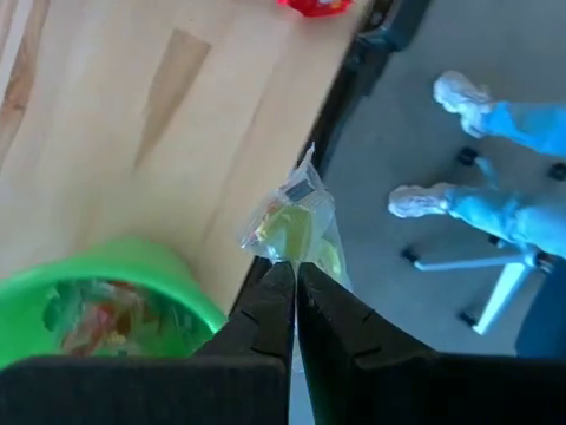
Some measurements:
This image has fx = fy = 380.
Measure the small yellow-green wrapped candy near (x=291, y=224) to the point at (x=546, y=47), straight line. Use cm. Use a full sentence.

As the crow flies, the small yellow-green wrapped candy near (x=291, y=224) to the point at (x=546, y=47) is 153.6 cm.

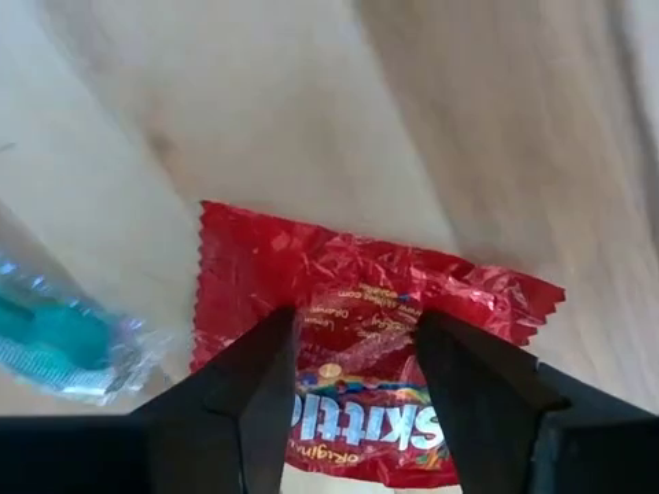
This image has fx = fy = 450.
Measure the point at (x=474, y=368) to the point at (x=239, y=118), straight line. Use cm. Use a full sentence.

As the crow flies, the point at (x=474, y=368) to the point at (x=239, y=118) is 5.9 cm.

